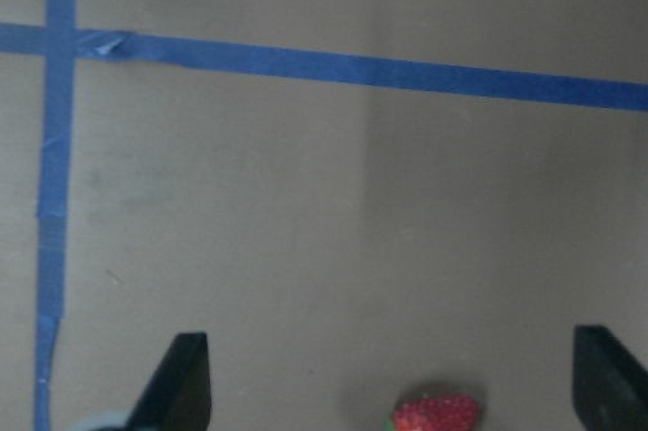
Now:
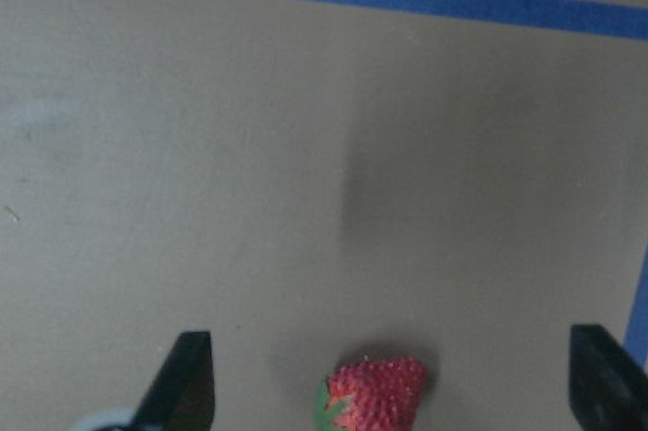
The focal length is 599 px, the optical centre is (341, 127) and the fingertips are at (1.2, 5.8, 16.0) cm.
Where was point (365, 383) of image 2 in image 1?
[428, 419]
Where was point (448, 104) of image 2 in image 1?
[497, 172]
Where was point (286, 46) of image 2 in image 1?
[357, 126]
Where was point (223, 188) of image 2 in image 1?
[300, 249]
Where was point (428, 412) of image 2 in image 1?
out of view
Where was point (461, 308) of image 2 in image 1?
[508, 349]
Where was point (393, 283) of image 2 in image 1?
[448, 329]
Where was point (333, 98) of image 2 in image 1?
[397, 169]
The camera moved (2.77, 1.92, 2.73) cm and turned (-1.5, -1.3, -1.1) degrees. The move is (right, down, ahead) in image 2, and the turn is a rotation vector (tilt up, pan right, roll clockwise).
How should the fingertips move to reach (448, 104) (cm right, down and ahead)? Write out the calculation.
Same point in image 1: (497, 172)
Lens distortion: small
Without the rotation = (497, 172) rotated by (1.5, 1.3, 1.1) degrees = (511, 160)
Disparity in x = 511 - 448 = 63 px
Pixels from centre = 511 - 341 = 170 px
Depth = (focal length * move right - pixels from centre * move ahead) / disparity = (599 * 2.77 - 170 * 2.73) / 63 = (1659.23 - 464.1) / 63 = 1195.13 / 63 = 19.0 cm
Right of the camera = (x - centre x) * depth / focal length = (448 - 341) * 19.0 / 599 = 3.4 cm
Down from the camera = (y - centre y) * depth / focal length = (104 - 127) * 19.0 / 599 = -0.7 cm
Offset = (right, down, depth) - fingertips = (3.4, -0.7, 19.0) - (1.2, 5.8, 16.0) = (2.2, -6.5, 3.0) cm
Between the fingers? no
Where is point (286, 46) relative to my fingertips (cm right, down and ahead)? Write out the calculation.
Same point in image 1: (357, 126)
Lens distortion: small
Without the rotation = (357, 126) rotated by (1.5, 1.3, 1.1) degrees = (371, 111)
Disparity in x = 371 - 286 = 85 px
Pixels from centre = 371 - 341 = 30 px
Depth = (focal length * move right - pixels from centre * move ahead) / disparity = (599 * 2.77 - 30 * 2.73) / 85 = (1659.23 - 81.9) / 85 = 1577.33 / 85 = 18.6 cm
Right of the camera = (x - centre x) * depth / focal length = (286 - 341) * 18.6 / 599 = -1.7 cm
Down from the camera = (y - centre y) * depth / focal length = (46 - 127) * 18.6 / 599 = -2.5 cm
Offset = (right, down, depth) - fingertips = (-1.7, -2.5, 18.6) - (1.2, 5.8, 16.0) = (-2.9, -8.3, 2.6) cm
Between the fingers? no
